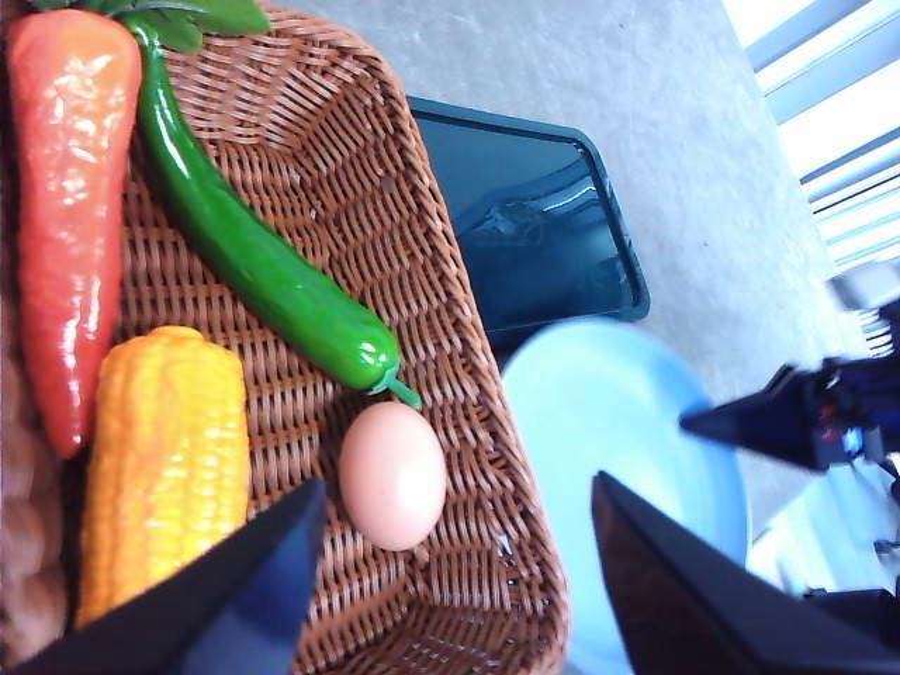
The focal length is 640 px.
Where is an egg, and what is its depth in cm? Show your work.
Position in the image: (391, 470)
Endpoints: (393, 402), (393, 550)
Apparent size = 550 − 402 = 148 px
Real size ≈ 5.9 cm
Distance = focal length × real size / apparent size = 640 × 5.9 / 148 = 25.5 cm
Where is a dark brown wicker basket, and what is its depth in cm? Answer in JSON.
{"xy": [298, 111], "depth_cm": 30.3}
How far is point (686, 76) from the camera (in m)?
0.761
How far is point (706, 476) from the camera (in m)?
0.435
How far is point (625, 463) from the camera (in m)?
0.427
